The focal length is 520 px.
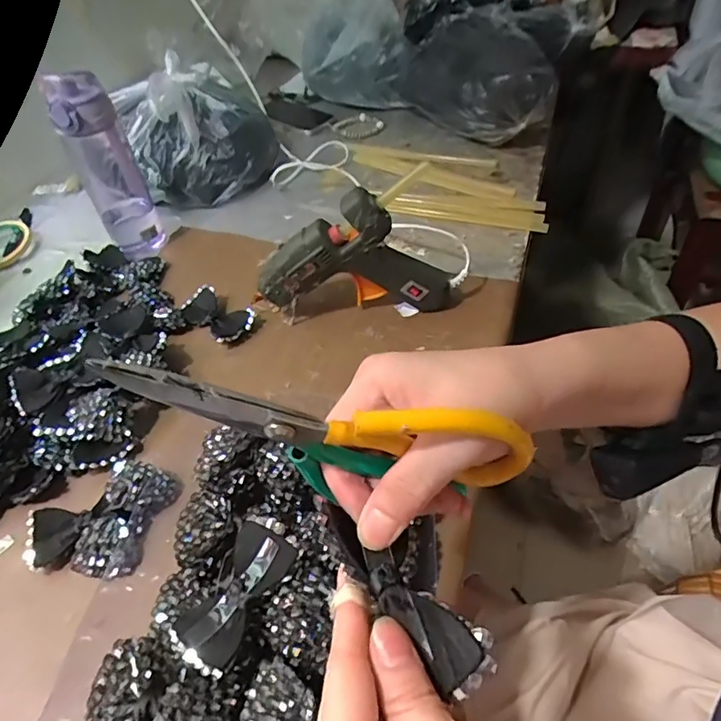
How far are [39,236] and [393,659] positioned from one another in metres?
0.80

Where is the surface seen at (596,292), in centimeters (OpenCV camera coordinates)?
(50.9, -14.7, 111.1)

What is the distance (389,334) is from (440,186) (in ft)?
1.02

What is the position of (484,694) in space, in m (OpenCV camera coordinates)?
(0.112, 0.304, 0.469)

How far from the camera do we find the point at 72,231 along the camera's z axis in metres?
0.75

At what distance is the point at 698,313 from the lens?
325 millimetres

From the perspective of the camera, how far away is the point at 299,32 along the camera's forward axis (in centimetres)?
106.2

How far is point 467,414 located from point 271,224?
0.60m

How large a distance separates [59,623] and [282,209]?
1.877 feet

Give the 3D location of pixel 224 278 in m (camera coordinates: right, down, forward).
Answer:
(-0.173, -0.105, 0.654)

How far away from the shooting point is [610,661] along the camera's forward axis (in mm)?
416

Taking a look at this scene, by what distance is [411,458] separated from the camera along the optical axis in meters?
0.21

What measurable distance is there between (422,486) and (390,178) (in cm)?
66.5

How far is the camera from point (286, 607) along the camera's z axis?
1.039 ft

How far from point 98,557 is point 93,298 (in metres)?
0.33

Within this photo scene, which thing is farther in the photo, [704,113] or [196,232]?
[704,113]

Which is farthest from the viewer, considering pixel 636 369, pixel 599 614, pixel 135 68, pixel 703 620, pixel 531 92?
pixel 135 68

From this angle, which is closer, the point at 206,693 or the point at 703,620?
the point at 206,693

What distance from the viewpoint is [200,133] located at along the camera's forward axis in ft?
2.46

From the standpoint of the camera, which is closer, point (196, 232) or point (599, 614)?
point (599, 614)

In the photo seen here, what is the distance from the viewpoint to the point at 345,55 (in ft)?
2.90

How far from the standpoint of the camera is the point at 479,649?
0.19 m

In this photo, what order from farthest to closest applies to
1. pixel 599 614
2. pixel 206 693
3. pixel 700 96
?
1. pixel 700 96
2. pixel 599 614
3. pixel 206 693
